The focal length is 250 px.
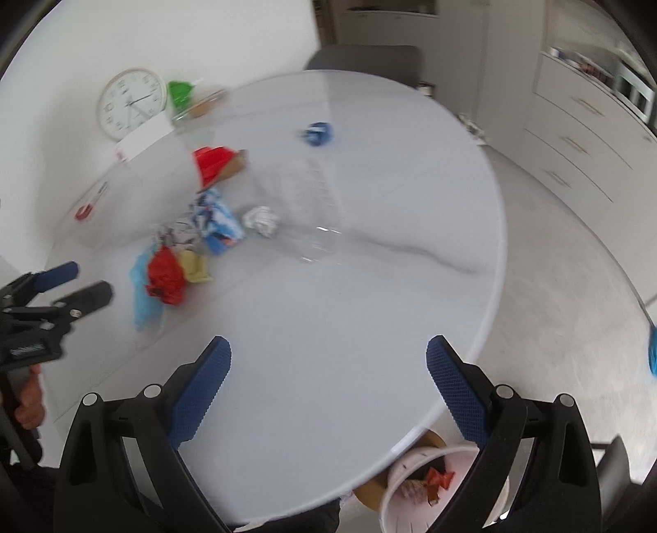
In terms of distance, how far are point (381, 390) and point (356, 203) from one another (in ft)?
0.708

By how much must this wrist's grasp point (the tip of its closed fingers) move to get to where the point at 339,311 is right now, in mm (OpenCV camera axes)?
(10, 3, 110)

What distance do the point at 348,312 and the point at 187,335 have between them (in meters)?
0.180

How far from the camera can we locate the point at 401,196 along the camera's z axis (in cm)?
30.5

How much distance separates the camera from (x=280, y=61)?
27.37 inches

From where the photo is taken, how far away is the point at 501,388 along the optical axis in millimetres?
64

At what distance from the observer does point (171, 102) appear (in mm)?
562

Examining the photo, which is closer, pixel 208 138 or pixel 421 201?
pixel 421 201

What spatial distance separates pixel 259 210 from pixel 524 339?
3.673ft

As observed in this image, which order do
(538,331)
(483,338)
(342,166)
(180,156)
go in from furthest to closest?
1. (538,331)
2. (180,156)
3. (342,166)
4. (483,338)

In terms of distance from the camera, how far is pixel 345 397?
0.649 feet

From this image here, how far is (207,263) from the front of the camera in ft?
0.957

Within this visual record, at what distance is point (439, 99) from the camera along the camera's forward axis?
1479mm

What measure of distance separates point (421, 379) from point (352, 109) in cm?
50.3

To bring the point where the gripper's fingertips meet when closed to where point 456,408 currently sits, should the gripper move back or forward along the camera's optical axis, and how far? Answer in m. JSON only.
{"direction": "back", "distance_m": 0.054}

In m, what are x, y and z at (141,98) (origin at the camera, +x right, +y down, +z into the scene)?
(-0.570, -0.528, 0.478)

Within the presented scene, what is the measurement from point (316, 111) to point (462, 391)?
1.821 ft

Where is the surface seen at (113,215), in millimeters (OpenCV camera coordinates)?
(-485, -125, 413)

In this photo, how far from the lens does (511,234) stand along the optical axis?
107.1 cm

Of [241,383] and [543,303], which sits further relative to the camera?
[543,303]

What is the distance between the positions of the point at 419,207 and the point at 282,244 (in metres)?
0.172

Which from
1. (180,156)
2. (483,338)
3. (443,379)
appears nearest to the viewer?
(443,379)

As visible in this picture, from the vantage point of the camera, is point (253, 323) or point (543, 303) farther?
point (543, 303)

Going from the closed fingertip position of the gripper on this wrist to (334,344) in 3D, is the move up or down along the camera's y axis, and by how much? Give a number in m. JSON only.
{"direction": "down", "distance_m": 0.031}

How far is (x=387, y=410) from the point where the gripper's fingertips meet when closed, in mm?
112

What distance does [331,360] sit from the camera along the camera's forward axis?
21.7 cm

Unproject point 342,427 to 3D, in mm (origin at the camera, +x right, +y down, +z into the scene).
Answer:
(13, 133, 184)
